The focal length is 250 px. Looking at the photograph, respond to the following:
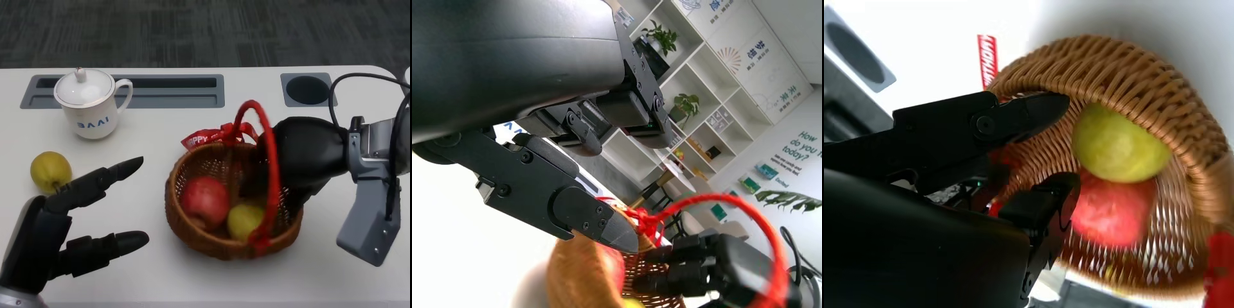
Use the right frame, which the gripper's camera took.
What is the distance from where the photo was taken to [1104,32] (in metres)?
0.14
